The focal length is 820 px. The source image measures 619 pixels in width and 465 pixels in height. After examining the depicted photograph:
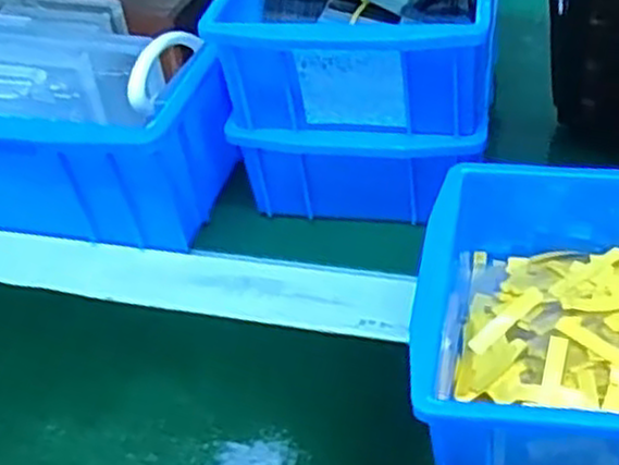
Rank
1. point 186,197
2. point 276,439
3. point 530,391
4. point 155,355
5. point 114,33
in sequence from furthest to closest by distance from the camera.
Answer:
point 114,33 > point 186,197 > point 155,355 > point 276,439 > point 530,391

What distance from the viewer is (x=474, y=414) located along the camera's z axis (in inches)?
11.05

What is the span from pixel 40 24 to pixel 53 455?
0.841 feet

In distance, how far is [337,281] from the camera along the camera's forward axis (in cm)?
42.0

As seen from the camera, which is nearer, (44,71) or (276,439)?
(276,439)

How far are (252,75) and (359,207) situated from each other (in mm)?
92

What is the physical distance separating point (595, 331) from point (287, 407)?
0.14 meters

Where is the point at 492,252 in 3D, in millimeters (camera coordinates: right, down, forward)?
(89, 10, 395)

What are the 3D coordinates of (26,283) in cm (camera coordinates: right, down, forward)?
(-14.5, 2.6, 44.0)

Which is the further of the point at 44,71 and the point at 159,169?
the point at 44,71

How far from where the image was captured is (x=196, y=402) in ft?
1.23

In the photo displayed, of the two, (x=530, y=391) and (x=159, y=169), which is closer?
(x=530, y=391)

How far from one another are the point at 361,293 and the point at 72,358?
0.460 ft

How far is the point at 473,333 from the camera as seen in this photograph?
351 mm

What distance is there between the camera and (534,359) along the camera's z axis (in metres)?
0.33

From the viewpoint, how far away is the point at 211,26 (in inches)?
14.86

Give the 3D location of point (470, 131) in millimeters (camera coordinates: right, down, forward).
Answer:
(78, -49, 389)

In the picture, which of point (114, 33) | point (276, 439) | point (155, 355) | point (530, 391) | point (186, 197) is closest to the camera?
point (530, 391)

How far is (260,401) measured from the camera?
367mm

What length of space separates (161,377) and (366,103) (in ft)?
0.52

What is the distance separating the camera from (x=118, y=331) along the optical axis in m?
0.41

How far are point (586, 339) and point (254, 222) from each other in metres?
0.22

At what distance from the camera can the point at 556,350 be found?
32.3 centimetres
